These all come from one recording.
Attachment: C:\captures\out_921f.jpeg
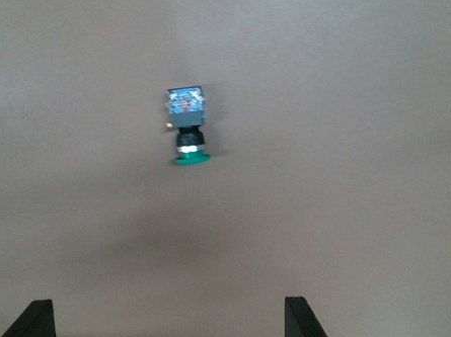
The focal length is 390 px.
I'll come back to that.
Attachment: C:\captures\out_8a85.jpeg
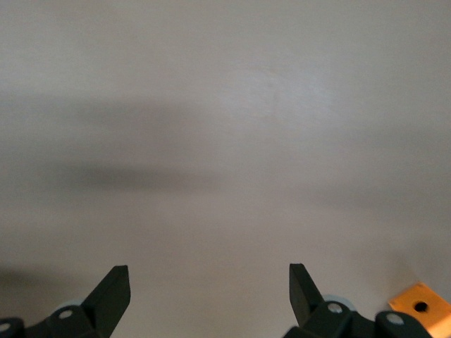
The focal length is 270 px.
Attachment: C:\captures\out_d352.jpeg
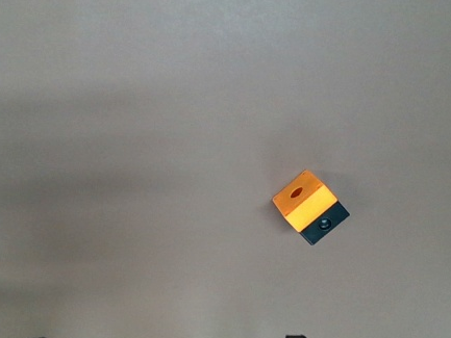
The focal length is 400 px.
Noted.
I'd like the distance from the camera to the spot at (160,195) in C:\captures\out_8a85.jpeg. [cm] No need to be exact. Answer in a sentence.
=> From where the picture was taken, the spot at (160,195) in C:\captures\out_8a85.jpeg is about 40 centimetres away.
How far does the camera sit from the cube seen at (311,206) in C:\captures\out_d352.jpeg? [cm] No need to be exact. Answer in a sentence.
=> In camera coordinates, the cube seen at (311,206) in C:\captures\out_d352.jpeg has a depth of 57 centimetres.
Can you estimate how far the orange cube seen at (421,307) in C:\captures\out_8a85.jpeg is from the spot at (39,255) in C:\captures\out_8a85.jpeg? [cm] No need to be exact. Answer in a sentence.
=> A straight line from the spot at (39,255) in C:\captures\out_8a85.jpeg to the orange cube seen at (421,307) in C:\captures\out_8a85.jpeg would be 62 centimetres long.
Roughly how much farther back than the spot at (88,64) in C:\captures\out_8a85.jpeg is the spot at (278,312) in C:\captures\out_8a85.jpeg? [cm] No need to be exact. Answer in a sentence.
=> The camera's distance to the spot at (278,312) in C:\captures\out_8a85.jpeg is greater than its distance to the spot at (88,64) in C:\captures\out_8a85.jpeg by 13 centimetres.
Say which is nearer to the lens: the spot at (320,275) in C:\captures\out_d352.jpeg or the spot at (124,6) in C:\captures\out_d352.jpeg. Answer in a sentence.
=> Comparing the spot at (320,275) in C:\captures\out_d352.jpeg and the spot at (124,6) in C:\captures\out_d352.jpeg, the smaller distance from the camera belongs to the spot at (124,6) in C:\captures\out_d352.jpeg.
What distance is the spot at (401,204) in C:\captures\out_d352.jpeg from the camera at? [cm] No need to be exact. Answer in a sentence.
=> The distance between the lens and the spot at (401,204) in C:\captures\out_d352.jpeg is 67 centimetres.
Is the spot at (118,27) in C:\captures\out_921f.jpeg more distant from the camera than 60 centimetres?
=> no
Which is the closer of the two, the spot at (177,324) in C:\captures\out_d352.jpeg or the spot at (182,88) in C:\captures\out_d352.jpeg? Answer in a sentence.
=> Between the spot at (177,324) in C:\captures\out_d352.jpeg and the spot at (182,88) in C:\captures\out_d352.jpeg, the one more in the foreground is the spot at (182,88) in C:\captures\out_d352.jpeg.
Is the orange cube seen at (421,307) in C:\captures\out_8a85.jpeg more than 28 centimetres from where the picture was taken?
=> yes
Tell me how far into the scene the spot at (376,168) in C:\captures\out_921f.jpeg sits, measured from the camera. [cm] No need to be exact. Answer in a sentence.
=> As far as I can tell, the spot at (376,168) in C:\captures\out_921f.jpeg is 43 centimetres from the camera.
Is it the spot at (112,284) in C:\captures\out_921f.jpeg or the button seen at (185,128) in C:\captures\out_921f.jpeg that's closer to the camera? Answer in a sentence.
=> Of the button seen at (185,128) in C:\captures\out_921f.jpeg and the spot at (112,284) in C:\captures\out_921f.jpeg, the one nearer the lens is the button seen at (185,128) in C:\captures\out_921f.jpeg.
